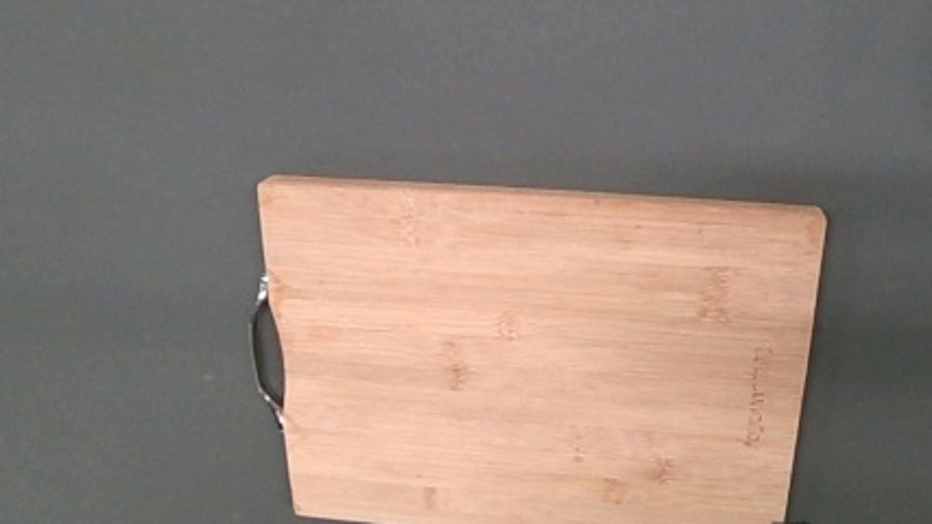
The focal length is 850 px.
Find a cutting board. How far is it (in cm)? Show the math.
Position in the image: (520, 361)
Edge pixels: (283, 352), (804, 383)
Size in the image = √((804 − 283)² + (383 − 352)²) = 522 px
True size ≈ 32.5 cm
Depth = focal length × true size ÷ size in the image = 850 × 32.5 ÷ 522 = 52.9 cm
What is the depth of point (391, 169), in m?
0.501
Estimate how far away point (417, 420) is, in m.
0.546
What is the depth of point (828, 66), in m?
0.456
